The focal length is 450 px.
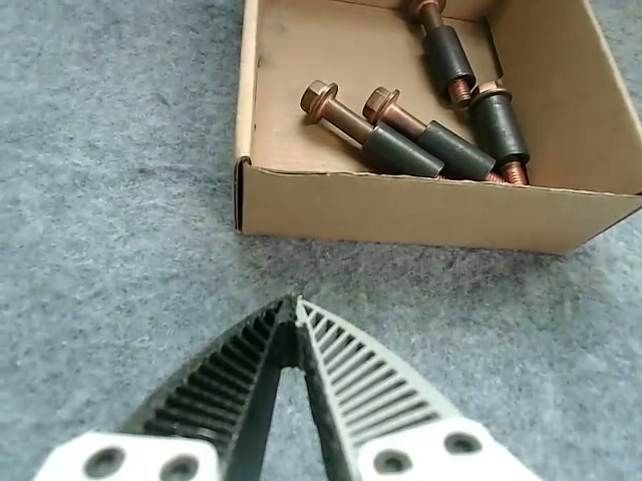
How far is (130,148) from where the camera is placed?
0.195m

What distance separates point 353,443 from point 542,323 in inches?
5.51

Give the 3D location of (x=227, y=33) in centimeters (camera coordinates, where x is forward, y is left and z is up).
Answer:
(23.4, 4.8, 10.7)

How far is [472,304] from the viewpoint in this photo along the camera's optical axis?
0.187 metres

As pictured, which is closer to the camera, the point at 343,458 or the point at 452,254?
the point at 343,458

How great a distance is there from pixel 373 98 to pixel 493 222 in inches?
3.08

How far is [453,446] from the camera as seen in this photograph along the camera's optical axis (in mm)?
76

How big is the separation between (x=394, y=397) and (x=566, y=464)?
0.118 m

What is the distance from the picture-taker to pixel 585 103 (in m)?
0.195

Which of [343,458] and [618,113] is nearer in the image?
[343,458]

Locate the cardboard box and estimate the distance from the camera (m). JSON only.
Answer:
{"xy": [432, 210], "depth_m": 0.167}

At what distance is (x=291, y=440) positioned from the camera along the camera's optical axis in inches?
6.08

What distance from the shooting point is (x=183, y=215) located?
0.185 meters

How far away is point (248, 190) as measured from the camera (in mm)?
155

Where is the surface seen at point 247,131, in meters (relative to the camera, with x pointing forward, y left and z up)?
(0.143, 0.023, 0.035)

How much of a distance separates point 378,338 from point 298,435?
0.046 m

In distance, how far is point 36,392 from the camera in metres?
0.149

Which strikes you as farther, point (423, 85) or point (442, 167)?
point (423, 85)

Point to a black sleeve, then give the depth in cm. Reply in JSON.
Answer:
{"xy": [401, 153], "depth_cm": 19.7}
